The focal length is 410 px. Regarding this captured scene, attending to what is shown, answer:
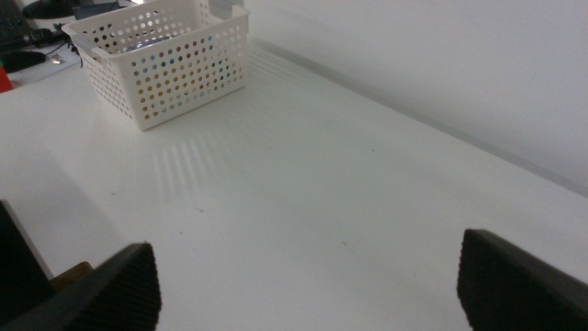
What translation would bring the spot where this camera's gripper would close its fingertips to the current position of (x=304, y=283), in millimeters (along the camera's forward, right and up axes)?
(348, 12, -98)

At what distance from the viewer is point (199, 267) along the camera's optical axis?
48.6 cm

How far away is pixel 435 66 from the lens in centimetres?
71.5

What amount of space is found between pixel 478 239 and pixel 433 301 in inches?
15.02

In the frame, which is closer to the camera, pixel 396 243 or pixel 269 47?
pixel 396 243

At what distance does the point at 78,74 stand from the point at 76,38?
20.5 centimetres

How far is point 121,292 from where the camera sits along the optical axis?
0.103 meters

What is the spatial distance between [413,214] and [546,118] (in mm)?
268

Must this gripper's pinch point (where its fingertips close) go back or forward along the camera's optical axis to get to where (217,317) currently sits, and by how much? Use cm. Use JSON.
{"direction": "forward", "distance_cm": 31.7}

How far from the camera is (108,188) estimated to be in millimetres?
591

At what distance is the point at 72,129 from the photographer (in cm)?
70.3

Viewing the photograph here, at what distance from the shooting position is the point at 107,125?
71.2 centimetres

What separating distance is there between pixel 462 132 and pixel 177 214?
507mm

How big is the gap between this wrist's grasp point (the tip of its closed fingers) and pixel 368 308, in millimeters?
356

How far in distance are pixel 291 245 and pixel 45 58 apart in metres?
0.753

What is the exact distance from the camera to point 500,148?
2.295 feet

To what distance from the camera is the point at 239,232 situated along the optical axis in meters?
0.527

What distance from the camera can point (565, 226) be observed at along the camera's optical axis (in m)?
0.546

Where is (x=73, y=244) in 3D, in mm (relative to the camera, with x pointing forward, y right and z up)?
(514, -263, -94)

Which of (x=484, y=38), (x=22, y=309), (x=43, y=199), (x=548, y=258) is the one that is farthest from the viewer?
(x=484, y=38)

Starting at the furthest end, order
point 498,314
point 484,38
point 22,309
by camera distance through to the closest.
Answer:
point 484,38 > point 22,309 > point 498,314

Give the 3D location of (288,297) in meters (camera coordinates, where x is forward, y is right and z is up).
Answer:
(0.454, 0.001, -0.142)

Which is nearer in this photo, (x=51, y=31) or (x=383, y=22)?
(x=383, y=22)

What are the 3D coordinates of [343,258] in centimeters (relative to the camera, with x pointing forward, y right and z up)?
(49.4, 6.6, -10.9)

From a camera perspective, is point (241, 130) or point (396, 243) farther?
point (241, 130)

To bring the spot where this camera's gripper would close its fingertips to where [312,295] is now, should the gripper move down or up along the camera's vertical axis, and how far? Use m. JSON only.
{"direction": "down", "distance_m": 0.108}

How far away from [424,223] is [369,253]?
0.093m
